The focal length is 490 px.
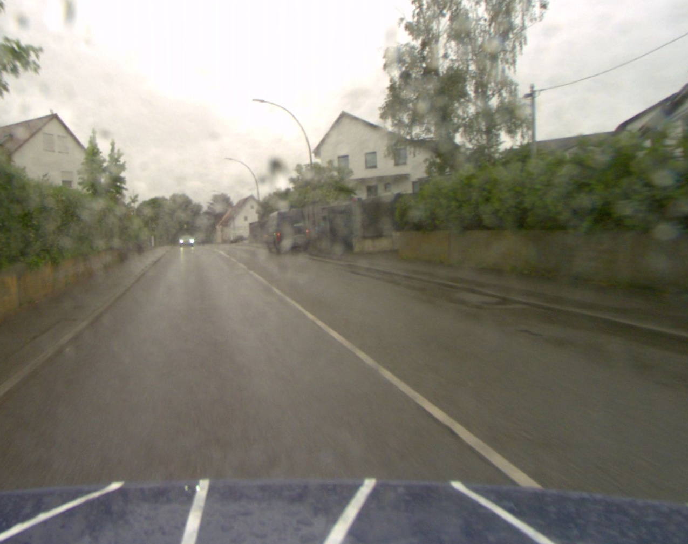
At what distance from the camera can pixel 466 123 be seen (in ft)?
83.3

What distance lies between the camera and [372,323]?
29.5 ft

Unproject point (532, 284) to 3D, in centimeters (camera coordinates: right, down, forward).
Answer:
(387, 21, 1262)

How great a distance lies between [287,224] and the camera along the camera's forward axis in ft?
97.8

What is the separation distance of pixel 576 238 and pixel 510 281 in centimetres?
201

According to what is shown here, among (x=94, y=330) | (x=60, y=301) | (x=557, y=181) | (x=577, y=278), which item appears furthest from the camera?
(x=557, y=181)

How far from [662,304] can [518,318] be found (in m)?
2.17

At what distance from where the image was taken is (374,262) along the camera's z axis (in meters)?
22.1

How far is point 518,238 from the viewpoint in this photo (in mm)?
13386

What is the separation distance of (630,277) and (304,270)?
423 inches

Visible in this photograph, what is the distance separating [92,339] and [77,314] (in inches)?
75.8

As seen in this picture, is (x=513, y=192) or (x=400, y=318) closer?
(x=400, y=318)

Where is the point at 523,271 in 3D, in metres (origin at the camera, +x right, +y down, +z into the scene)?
(3.89, -0.07, 13.25)

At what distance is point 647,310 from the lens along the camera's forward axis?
9625 millimetres

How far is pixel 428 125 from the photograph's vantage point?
29.2 meters

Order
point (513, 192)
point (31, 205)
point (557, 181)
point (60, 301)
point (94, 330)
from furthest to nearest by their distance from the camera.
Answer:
point (513, 192) > point (557, 181) > point (60, 301) > point (31, 205) > point (94, 330)

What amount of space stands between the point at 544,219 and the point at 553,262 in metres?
0.93

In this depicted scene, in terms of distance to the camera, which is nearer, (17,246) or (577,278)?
(17,246)

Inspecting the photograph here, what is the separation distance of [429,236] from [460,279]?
13.6 feet

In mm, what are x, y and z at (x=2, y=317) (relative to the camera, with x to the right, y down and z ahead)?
(-5991, 871, 7470)

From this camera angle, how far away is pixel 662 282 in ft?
32.5

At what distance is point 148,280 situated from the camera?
15104 mm

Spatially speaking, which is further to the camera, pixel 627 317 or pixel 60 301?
pixel 60 301
